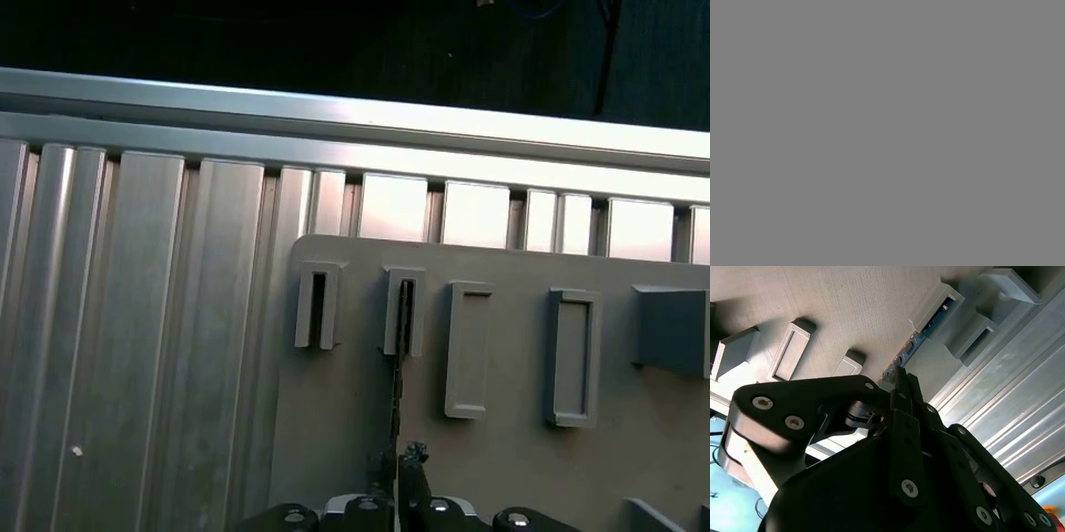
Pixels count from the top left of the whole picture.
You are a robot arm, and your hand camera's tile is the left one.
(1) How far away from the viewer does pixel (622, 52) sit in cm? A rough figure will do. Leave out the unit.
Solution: 103
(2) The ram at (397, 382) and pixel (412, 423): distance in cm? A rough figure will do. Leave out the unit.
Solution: 3
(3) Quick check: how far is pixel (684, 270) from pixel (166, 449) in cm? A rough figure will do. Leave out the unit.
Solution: 26
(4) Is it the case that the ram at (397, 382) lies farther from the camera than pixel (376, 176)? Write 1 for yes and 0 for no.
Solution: 0
